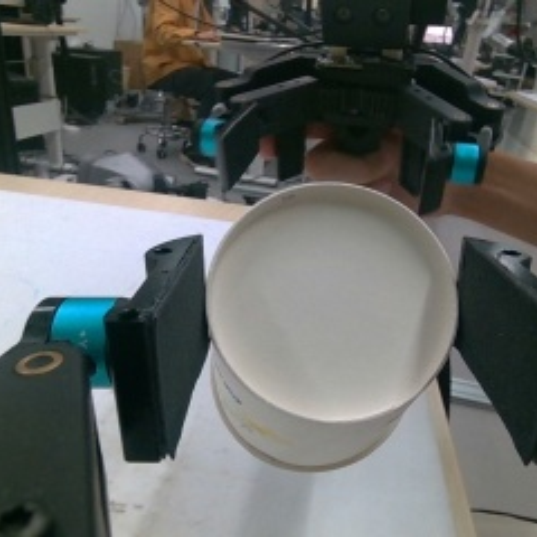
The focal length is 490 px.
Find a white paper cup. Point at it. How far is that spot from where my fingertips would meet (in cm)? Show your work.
Where the fingertips would meet: at (330, 300), depth ≈ 11.4 cm
White paper cup: at (332, 283), depth ≈ 9.6 cm
Forward = object depth - fingertip depth = 9.6 - 11.4 = -1.8 cm
Right of the fingertips ≈ -0.1 cm
Down from the fingertips ≈ -0.5 cm
Straight-line distance = sqrt(forward^2 + right^2 + down^2) = sqrt((-1.8)^2 + (-0.1)^2 + (-0.5)^2) = 1.9 cm
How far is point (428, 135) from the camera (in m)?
0.21
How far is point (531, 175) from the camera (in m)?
0.32
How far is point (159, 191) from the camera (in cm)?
193.7
